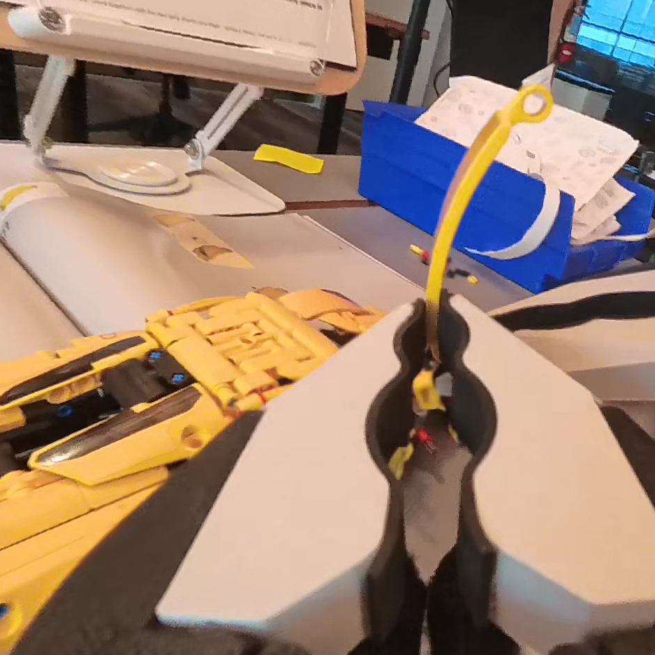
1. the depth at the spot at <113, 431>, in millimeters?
roughly 198mm
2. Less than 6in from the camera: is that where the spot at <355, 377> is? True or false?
true
